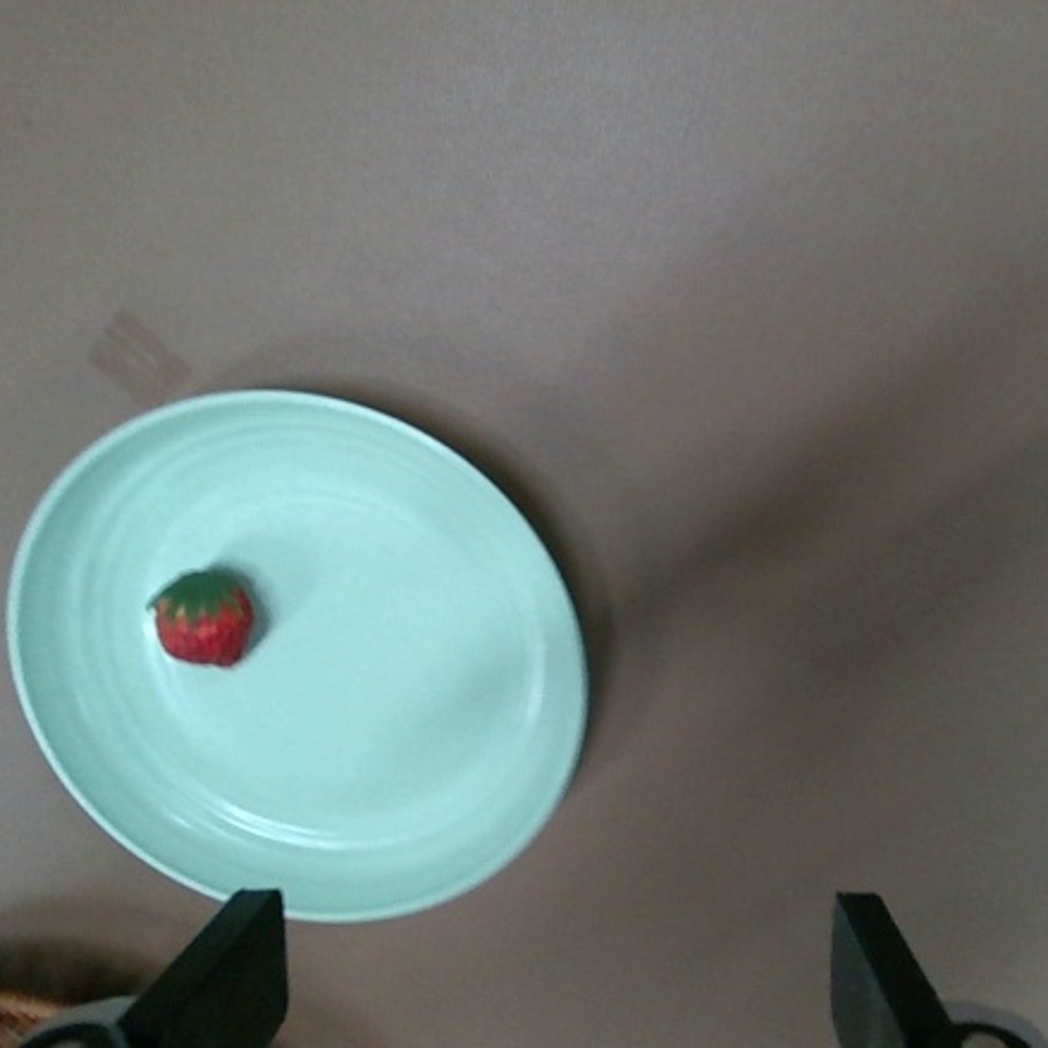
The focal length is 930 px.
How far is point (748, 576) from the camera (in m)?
0.326
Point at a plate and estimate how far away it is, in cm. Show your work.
Pixel: (299, 655)
Edges: (8, 582), (584, 726)
Apparent size = √((584 − 8)² + (726 − 582)²) = 594 px
Real size ≈ 20.0 cm
Depth = focal length × real size ÷ apparent size = 930 × 20.0 ÷ 594 = 31.3 cm
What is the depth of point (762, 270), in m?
0.294
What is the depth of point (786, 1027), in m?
0.386
